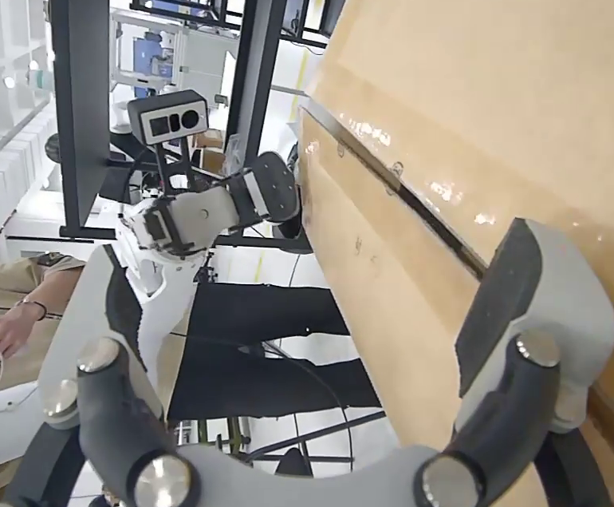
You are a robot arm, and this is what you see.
Q: What is the distance between the camera and the spot at pixel x=575, y=481? (Unit: m) Use a full sentence.
A: Measured from the camera, the spot at pixel x=575, y=481 is 0.073 m away.
Q: Give the depth of the spot at pixel x=560, y=8 relative to the camera. (Unit: m) Use a full sentence.
A: The distance between the lens and the spot at pixel x=560, y=8 is 0.103 m.
Q: distance the spot at pixel x=362, y=212 and the spot at pixel x=388, y=286
(Unit: m) Use a full sentence.
A: Measured in 3D, the distance from the spot at pixel x=362, y=212 to the spot at pixel x=388, y=286 is 0.046 m.
Q: In three-dimensional space, how far apart are the spot at pixel x=560, y=8 and the spot at pixel x=513, y=136? (Unit: m) Use a full sentence.
A: Taking depth into account, the spot at pixel x=560, y=8 and the spot at pixel x=513, y=136 are 0.041 m apart.
Q: Give me the range from the camera to the spot at pixel x=362, y=212. (Unit: m) Use a full sentence.
A: The camera is separated from the spot at pixel x=362, y=212 by 0.218 m.
